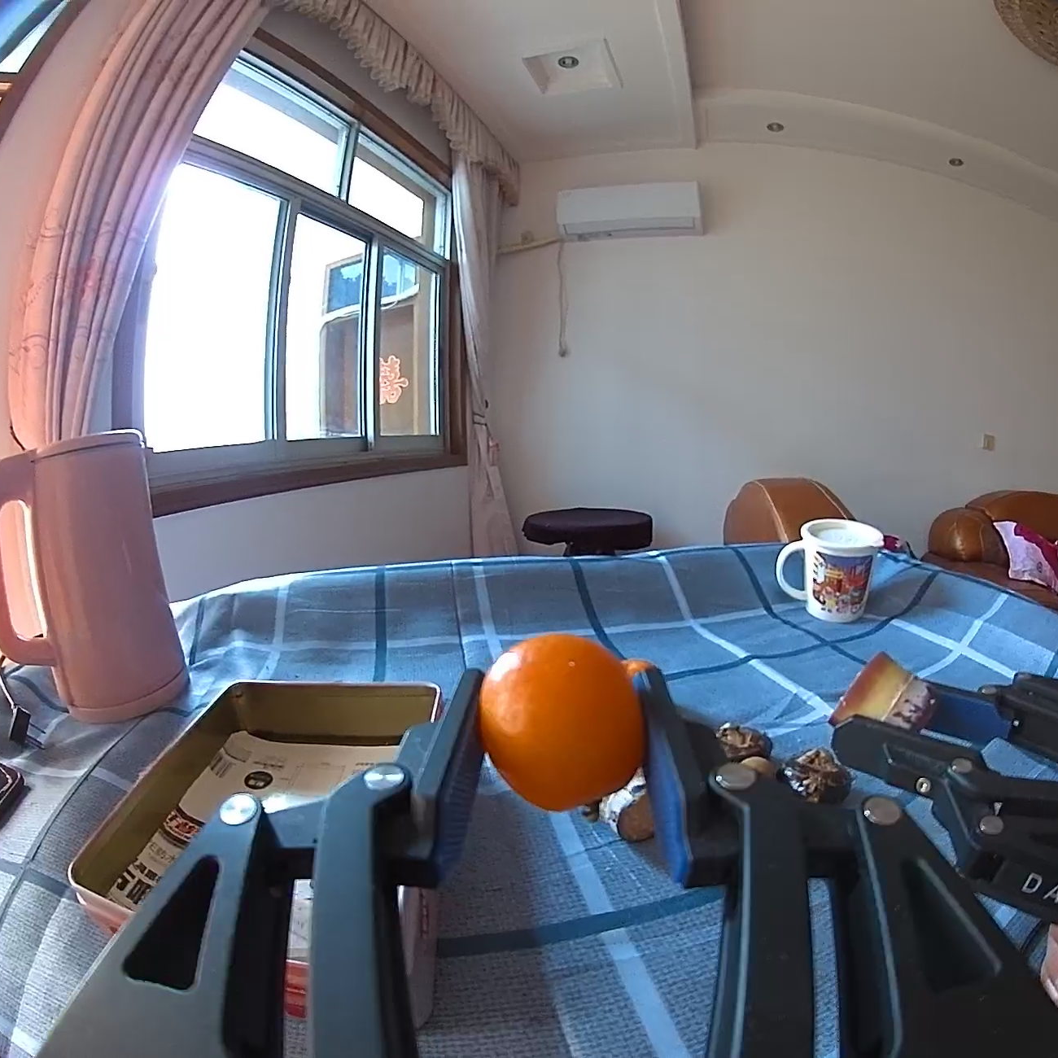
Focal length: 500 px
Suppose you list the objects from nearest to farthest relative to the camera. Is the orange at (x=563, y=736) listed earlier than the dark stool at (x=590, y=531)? yes
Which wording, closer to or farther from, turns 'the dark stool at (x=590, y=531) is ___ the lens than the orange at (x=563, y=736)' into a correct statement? farther from
